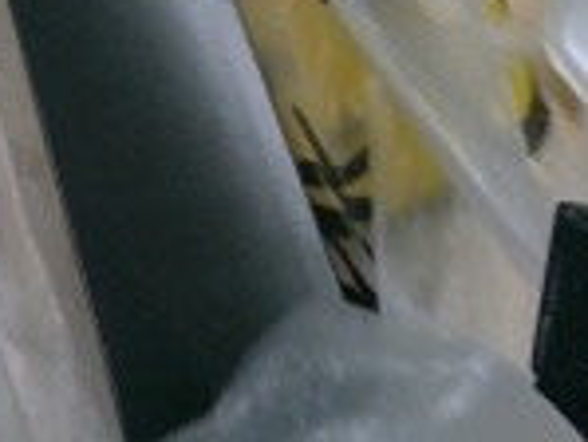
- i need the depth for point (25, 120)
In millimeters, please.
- I'd estimate 219 mm.
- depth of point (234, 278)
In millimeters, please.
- Point (234, 278) sits about 192 mm away.
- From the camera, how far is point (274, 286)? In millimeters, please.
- 193 mm.
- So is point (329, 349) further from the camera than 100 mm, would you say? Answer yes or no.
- yes
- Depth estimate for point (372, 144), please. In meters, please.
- Maybe 0.226 m.
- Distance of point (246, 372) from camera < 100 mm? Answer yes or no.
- no
